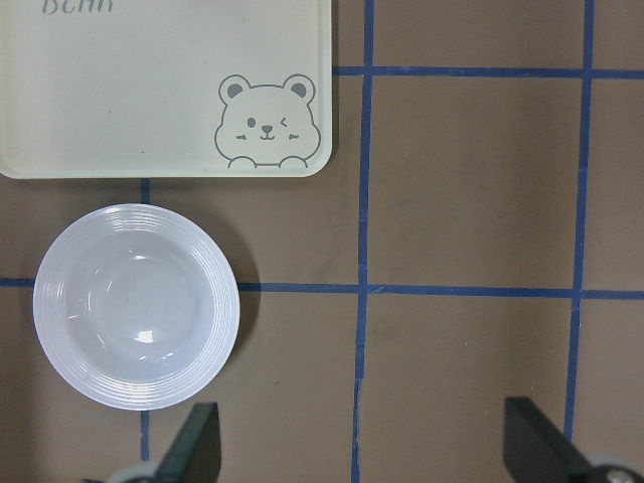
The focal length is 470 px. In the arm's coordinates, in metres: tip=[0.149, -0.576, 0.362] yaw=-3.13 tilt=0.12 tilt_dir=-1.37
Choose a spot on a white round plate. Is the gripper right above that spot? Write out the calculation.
White round plate: pixel (137, 296)
Going straight down, the gripper lands at: (343, 293)
Offset right in the image ~ -0.231 m
Offset up in the image ~ 0.002 m
Image right, in the arm's axes = (cos(yaw), sin(yaw)) = (cos(-3.13), sin(-3.13)) = (-1.000, -0.012)
Image up, in the arm's axes = (-sin(yaw), cos(yaw)) = (0.012, -1.000)
Move = offset right * image right + offset up * image up = -0.231 * (-1.000, -0.012) + 0.002 * (0.012, -1.000) = (0.231, 0.001) m
Goal = tip + move = (0.149, -0.576) + (0.231, 0.001) = (0.380, -0.575) m
Distance to move = sqrt(0.231**2 + 0.001**2) = 0.231 m
Lined up (within 0.02 m)? 0.231 >= 0.02, so no
